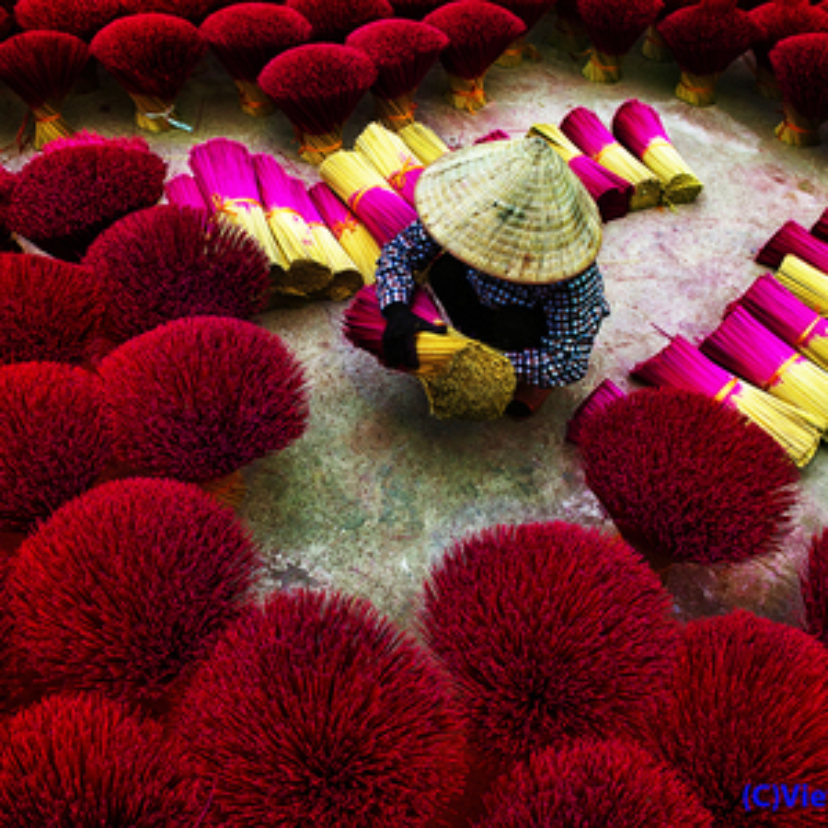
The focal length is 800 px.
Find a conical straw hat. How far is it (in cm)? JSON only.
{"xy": [511, 211], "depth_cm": 157.6}
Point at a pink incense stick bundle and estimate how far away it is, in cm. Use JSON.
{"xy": [732, 396], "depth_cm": 193.2}
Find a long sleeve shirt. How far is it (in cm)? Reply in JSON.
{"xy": [553, 299], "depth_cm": 173.9}
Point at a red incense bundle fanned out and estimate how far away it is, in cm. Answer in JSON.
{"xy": [688, 476], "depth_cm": 147.6}
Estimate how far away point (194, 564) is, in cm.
124.8
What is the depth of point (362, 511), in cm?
181.4
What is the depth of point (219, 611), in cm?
125.4
